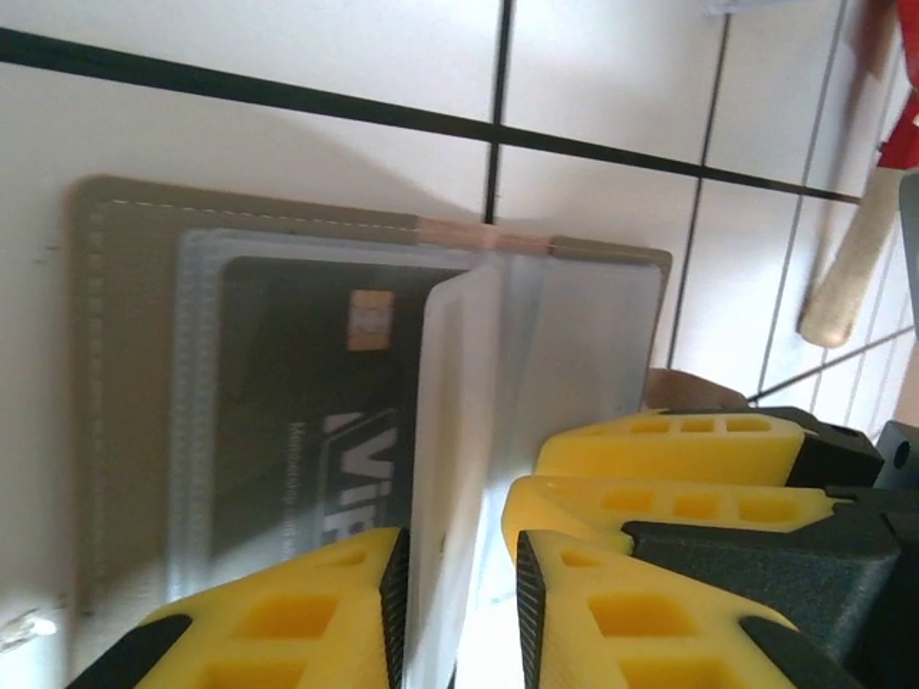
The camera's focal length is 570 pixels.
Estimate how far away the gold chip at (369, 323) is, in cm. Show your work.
Physical span ≈ 1.1 cm
Endpoints: (368, 350), (372, 290)
Apparent span = √((372 - 368)² + (350 - 290)²) = 60 px
Depth = focal length × physical span / apparent span = 570 × 1.1 / 60 = 10.4 cm
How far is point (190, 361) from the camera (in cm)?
8.8
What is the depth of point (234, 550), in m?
0.101
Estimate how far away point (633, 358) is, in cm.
17.5
